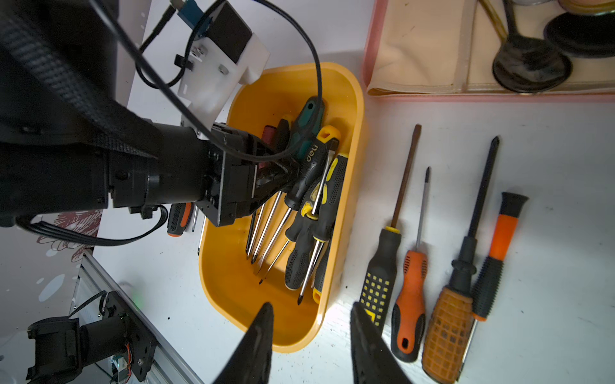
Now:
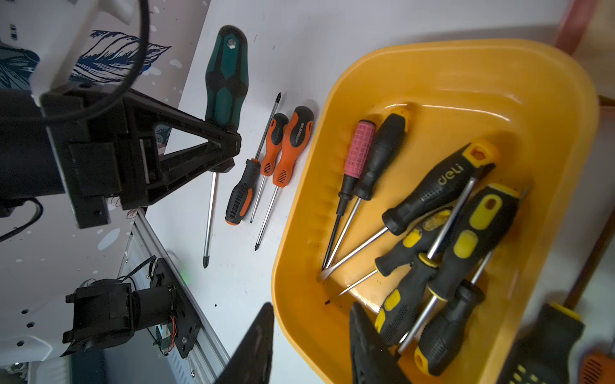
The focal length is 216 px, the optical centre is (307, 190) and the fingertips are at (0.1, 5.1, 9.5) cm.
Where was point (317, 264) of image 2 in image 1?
[245, 247]
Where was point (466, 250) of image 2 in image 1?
[326, 200]
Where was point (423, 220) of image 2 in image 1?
[310, 194]
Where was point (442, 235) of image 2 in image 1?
[318, 196]
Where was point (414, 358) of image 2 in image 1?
[313, 296]
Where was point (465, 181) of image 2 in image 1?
[324, 156]
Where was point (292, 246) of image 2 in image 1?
[217, 234]
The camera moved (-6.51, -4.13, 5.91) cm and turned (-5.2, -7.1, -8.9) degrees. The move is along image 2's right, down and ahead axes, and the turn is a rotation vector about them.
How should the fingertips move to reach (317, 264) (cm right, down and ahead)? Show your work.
Same point in image 1: (245, 247)
Lens distortion: small
Without the rotation = (245, 247) rotated by (5.2, 7.1, 8.9) degrees = (268, 217)
Parallax in x = 268 − 317 = -49 px
Pixels from centre = 268 − 307 = -39 px
Depth = (focal length × move right − pixels from centre × move ahead) / parallax = (216 × (-6.51) − (-39) × 5.91) / (-49) = (-1406.16 − (-230.49)) / (-49) = -1175.67 / (-49) = 24.0 cm
Right of the camera ≈ 1.1 cm
Down from the camera ≈ 7.7 cm
Offset = (right, down, depth) − fingertips = (1.1, 7.7, 24.0) − (0.1, 5.1, 9.5) = (1.0, 2.6, 14.5) cm
Between the fingers? no
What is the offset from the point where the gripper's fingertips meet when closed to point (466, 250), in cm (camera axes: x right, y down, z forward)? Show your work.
Same point in image 1: (326, 200)
Lens distortion: small
Without the rotation = (326, 200) rotated by (5.2, 7.1, 8.9) degrees = (353, 185)
Parallax in x = 353 − 466 = -113 px
Pixels from centre = 353 − 307 = 46 px
Depth = (focal length × move right − pixels from centre × move ahead) / parallax = (216 × (-6.51) − 46 × 5.91) / (-113) = (-1406.16 − 271.86) / (-113) = -1678.02 / (-113) = 14.8 cm
Right of the camera ≈ 10.9 cm
Down from the camera ≈ 3.9 cm
Offset = (right, down, depth) − fingertips = (10.9, 3.9, 14.8) − (0.1, 5.1, 9.5) = (10.8, -1.2, 5.3) cm
Between the fingers? no
